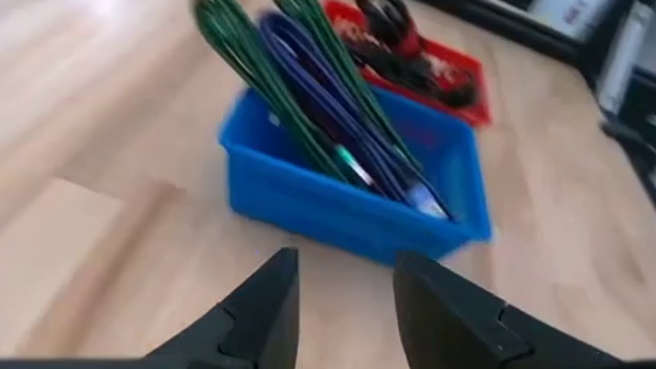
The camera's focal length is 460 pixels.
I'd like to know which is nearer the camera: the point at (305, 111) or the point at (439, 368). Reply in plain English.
Pretty sure it's the point at (439, 368).
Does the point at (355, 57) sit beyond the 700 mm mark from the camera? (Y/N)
N
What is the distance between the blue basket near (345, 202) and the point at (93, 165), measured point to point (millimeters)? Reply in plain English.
It comes to 151 mm.
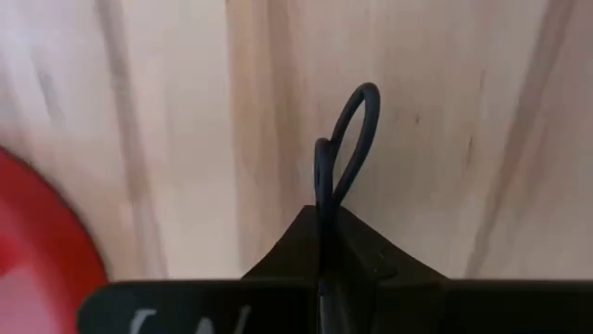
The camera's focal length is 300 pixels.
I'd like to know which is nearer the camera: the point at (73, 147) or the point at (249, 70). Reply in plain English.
Pretty sure it's the point at (249, 70).
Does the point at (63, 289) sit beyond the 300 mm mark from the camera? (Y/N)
N
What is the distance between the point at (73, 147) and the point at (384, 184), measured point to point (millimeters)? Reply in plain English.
It comes to 147 mm.
